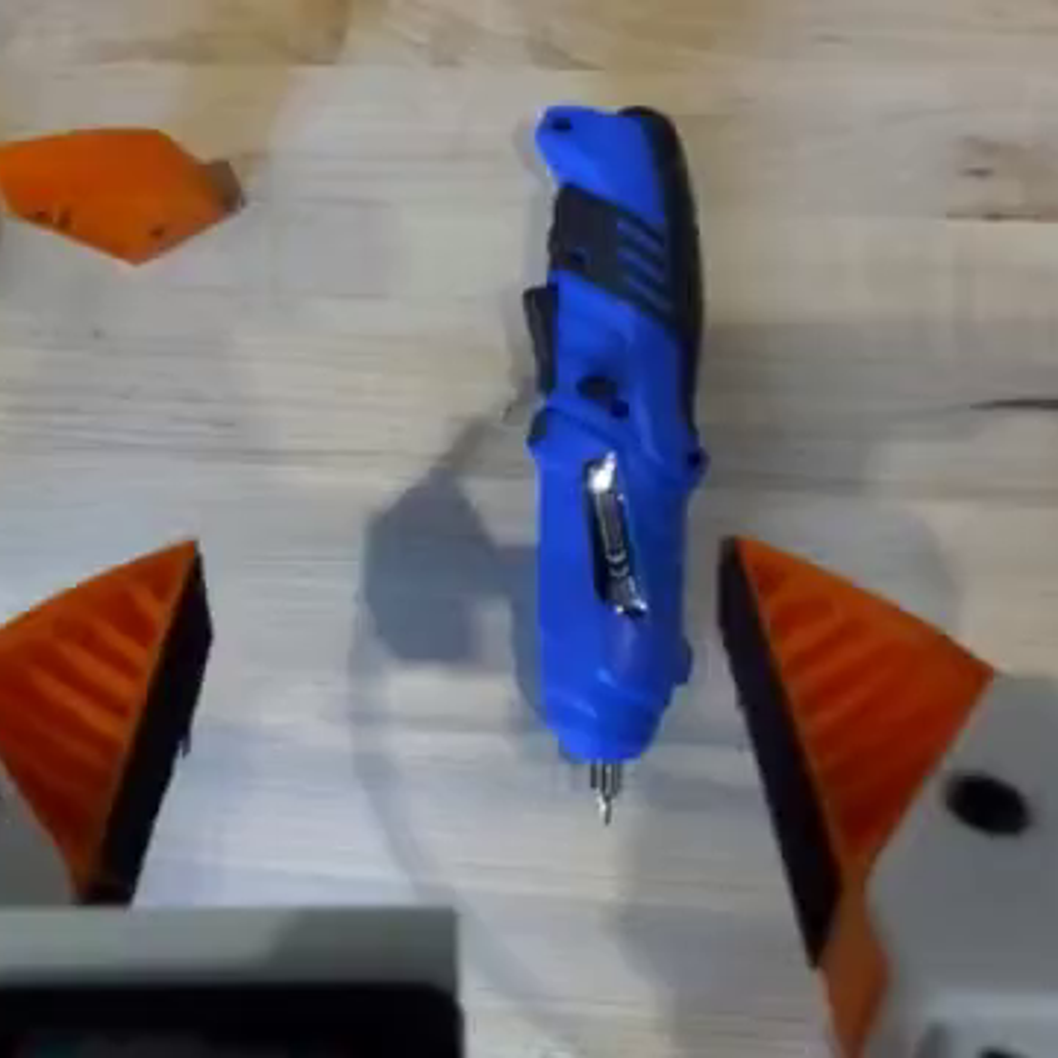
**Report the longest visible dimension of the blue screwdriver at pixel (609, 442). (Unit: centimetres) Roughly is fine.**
~20 centimeters

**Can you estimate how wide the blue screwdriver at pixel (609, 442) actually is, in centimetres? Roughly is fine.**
~5 centimeters

